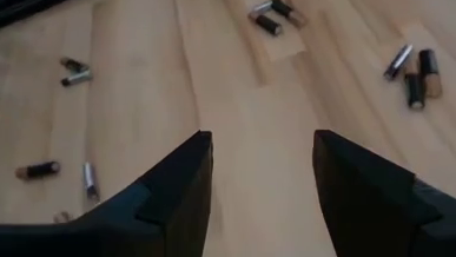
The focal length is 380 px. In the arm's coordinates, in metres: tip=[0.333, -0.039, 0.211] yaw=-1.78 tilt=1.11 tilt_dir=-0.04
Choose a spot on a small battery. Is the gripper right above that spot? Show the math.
Small battery: pixel (429, 65)
Where the gripper would land: below the picture
Gap right in the picture ≈ 0.120 m
Gap up in the picture ≈ 0.183 m
Picture right, in the arm's axes = (cos(yaw), sin(yaw)) = (cos(-1.78), sin(-1.78)) = (-0.208, -0.978)
Picture up, in the arm's axes = (-sin(yaw), cos(yaw)) = (0.978, -0.208)
Move = gap right · picture right + gap up · picture up = 0.120 · (-0.208, -0.978) + 0.183 · (0.978, -0.208) = (0.154, -0.155) m
New position = tip + move = (0.333, -0.039) + (0.154, -0.155) = (0.487, -0.194) m
Length of the move = √(0.154² + (-0.155)²) = 0.218 m
Lined up (within 0.02 m)? 0.218 ≥ 0.02, so no
